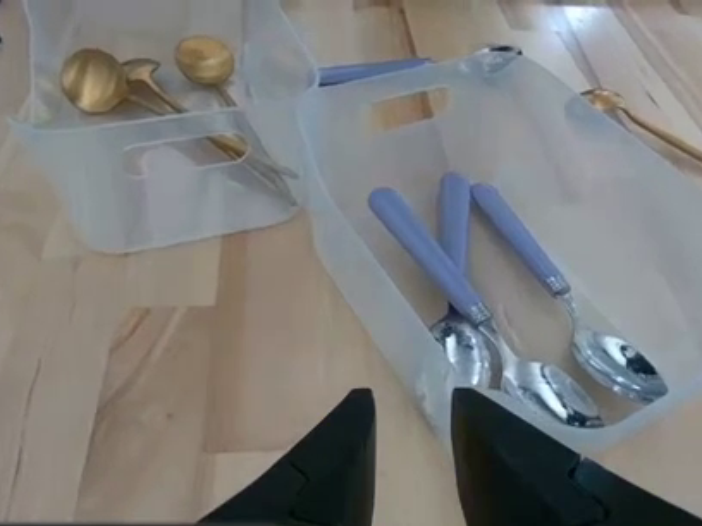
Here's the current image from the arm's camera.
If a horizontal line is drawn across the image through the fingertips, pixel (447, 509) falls below it.
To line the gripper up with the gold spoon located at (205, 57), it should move 5 inches left and 3 inches up.
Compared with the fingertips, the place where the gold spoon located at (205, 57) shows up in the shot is higher.
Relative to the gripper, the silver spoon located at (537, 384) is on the right.
